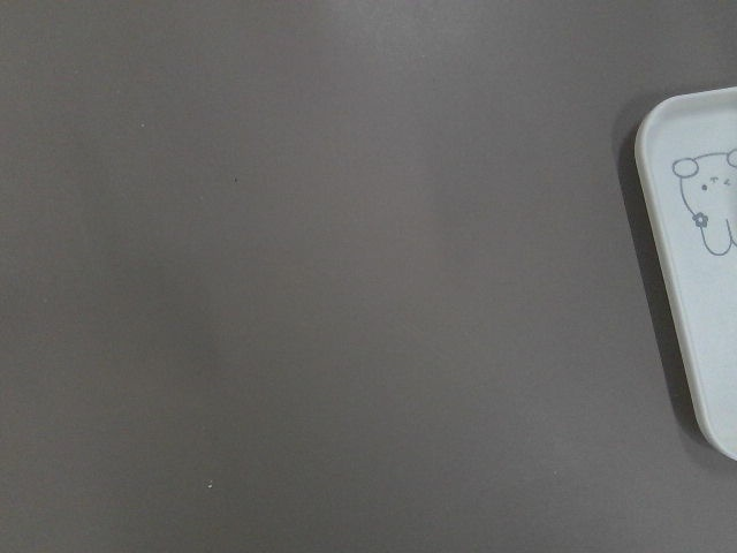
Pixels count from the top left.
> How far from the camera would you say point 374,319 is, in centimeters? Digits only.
28.7
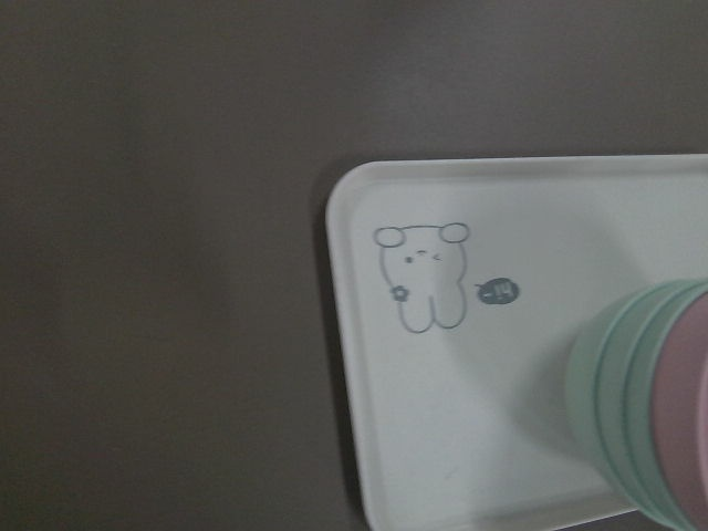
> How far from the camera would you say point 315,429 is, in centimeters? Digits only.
28.1
